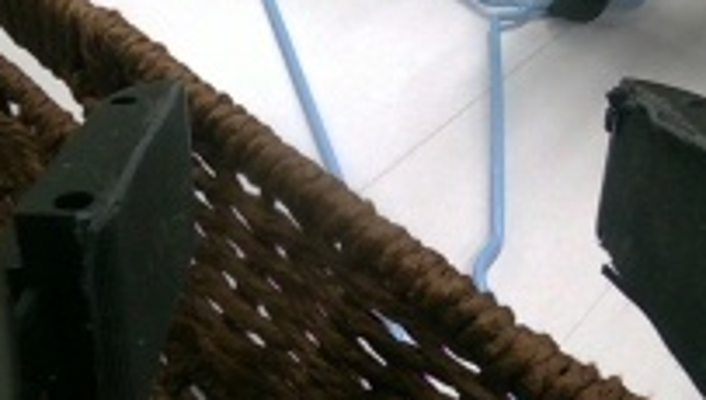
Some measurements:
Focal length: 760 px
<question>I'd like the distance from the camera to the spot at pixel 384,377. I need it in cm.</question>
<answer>14.8 cm</answer>
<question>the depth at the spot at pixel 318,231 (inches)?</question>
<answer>5.5 in</answer>
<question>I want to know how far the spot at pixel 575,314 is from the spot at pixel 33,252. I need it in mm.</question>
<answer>215 mm</answer>
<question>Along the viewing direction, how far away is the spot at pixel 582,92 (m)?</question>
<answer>0.334 m</answer>
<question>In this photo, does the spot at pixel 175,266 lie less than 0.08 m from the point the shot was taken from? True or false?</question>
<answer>False</answer>
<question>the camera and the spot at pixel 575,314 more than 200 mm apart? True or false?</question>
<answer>True</answer>
